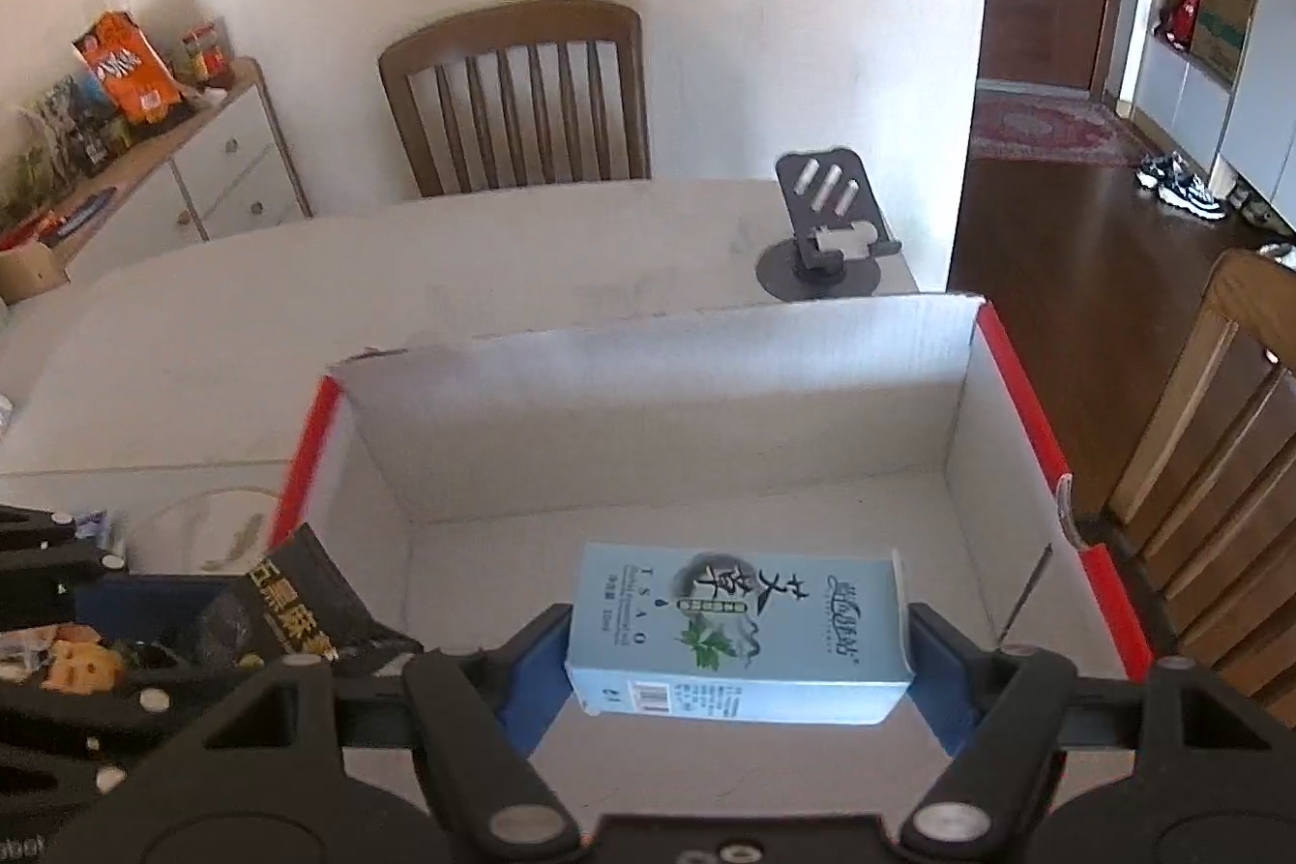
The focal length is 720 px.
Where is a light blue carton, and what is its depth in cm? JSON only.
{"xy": [738, 635], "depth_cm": 11.4}
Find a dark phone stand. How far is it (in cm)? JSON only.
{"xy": [826, 214], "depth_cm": 39.2}
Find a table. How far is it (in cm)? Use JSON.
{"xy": [516, 255], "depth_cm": 46.5}
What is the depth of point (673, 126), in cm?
105.7
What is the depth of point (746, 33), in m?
0.948
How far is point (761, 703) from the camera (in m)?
0.114
